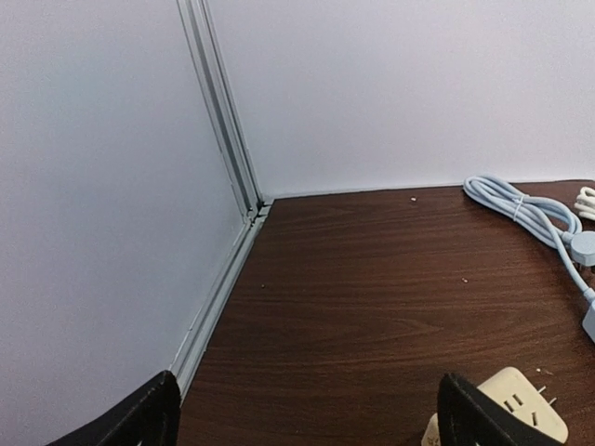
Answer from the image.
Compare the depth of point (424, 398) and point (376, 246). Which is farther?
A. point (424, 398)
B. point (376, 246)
B. point (376, 246)
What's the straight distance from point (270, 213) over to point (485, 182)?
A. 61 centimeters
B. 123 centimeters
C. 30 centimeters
C. 30 centimeters
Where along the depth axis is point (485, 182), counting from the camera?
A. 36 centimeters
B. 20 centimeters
A. 36 centimeters
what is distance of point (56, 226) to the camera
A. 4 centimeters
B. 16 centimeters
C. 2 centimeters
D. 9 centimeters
B. 16 centimeters
